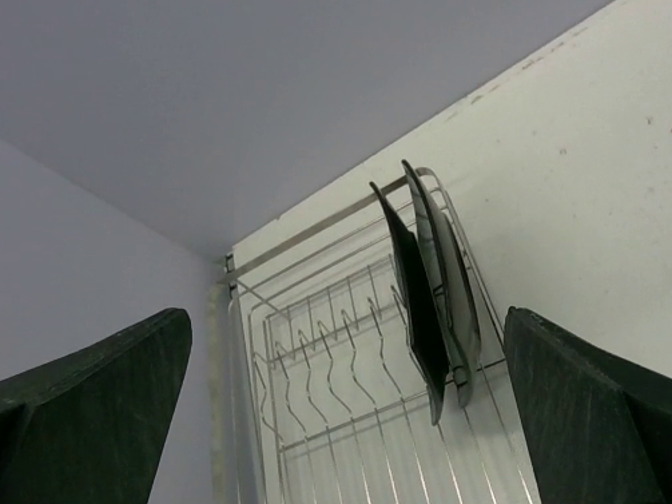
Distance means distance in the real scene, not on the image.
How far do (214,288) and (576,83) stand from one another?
54.1 cm

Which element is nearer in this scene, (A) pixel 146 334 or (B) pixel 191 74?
(A) pixel 146 334

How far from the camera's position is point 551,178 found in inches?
21.90

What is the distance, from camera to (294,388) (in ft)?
2.040

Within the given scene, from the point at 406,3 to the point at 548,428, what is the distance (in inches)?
21.63

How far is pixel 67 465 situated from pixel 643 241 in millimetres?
511

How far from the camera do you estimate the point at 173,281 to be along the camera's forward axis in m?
0.707

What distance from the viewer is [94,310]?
0.572 metres

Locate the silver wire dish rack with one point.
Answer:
(336, 465)

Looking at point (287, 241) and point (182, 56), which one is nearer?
point (182, 56)

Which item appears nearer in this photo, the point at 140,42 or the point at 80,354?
the point at 80,354

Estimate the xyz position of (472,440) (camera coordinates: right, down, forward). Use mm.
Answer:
(129, 178, 482)

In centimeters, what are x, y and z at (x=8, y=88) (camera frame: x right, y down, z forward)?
(-32.9, -16.4, 54.2)

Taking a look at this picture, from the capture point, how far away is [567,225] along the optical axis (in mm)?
524

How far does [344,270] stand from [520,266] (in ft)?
0.726

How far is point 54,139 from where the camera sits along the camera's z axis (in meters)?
0.597

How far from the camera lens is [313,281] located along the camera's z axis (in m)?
0.681

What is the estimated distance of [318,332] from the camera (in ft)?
2.098
